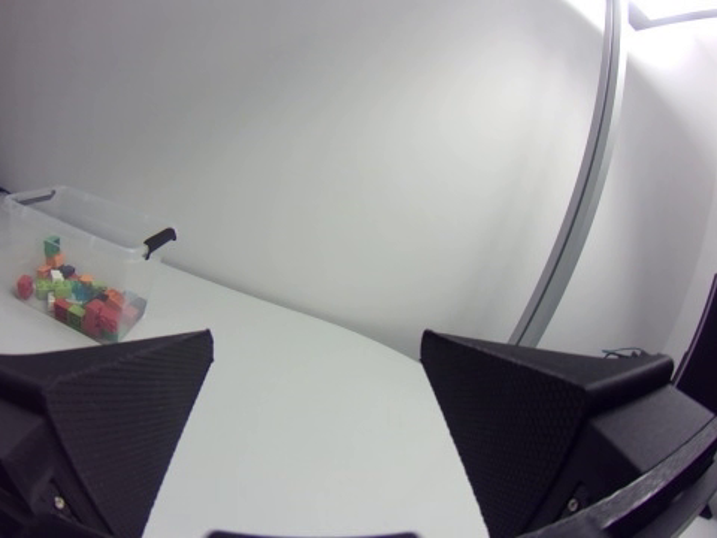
Query: How far into the scene is the spot at pixel column 556, row 130, counting from the camera in inches? Round it.
Result: The depth is 32 inches.
Query: Based on this photo, what's the distance between the spot at pixel column 366, row 60 and the spot at pixel column 586, row 133 in inches? Round it.
Result: Around 28 inches.
Query: Would the spot at pixel column 287, row 444 be more than 7 inches from the camera in this shot? Write 1 for yes and 0 for no.
Result: 1
Query: What's the z-distance of the spot at pixel column 586, row 133 from the camera in inches? Round it.
Result: Around 32 inches.
